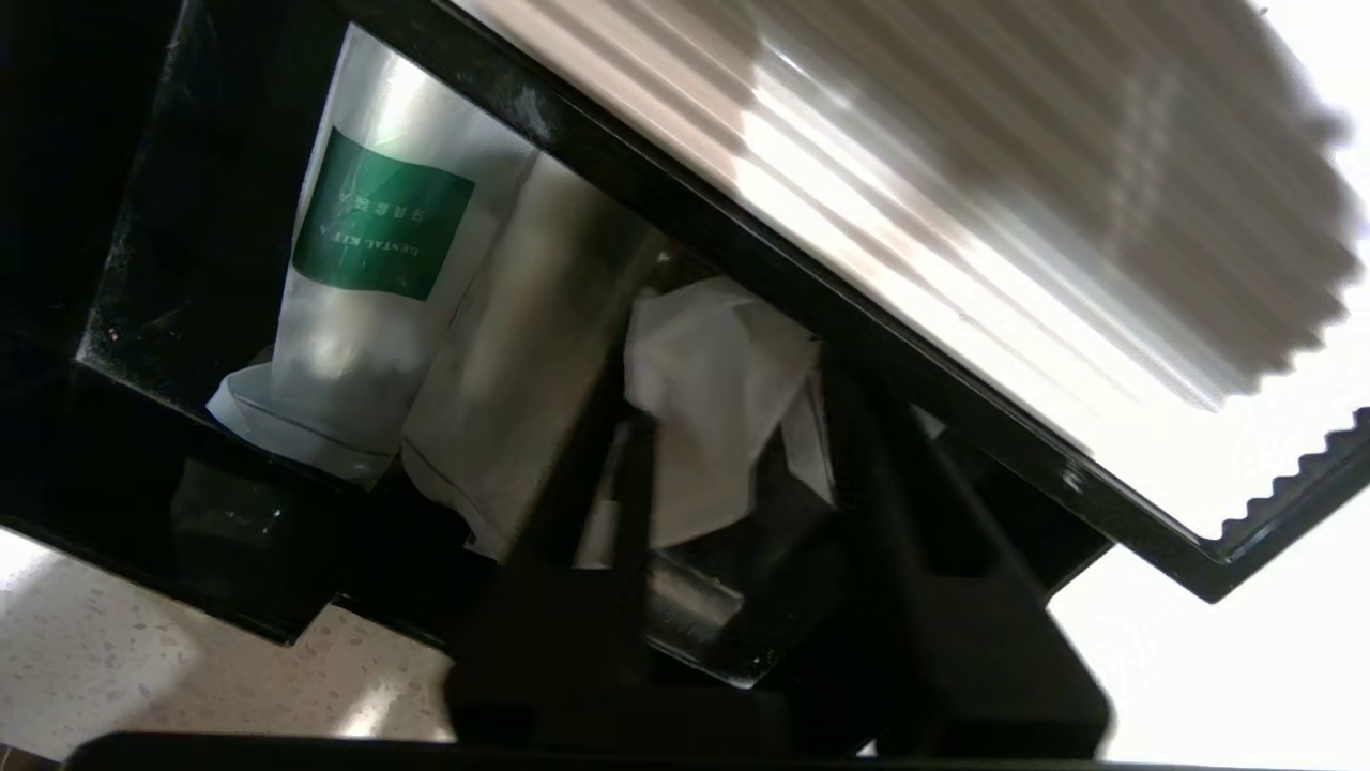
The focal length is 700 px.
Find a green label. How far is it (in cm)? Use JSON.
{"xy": [387, 205], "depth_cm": 12.7}
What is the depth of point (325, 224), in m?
0.125
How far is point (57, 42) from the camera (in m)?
0.111
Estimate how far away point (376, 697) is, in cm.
22.6
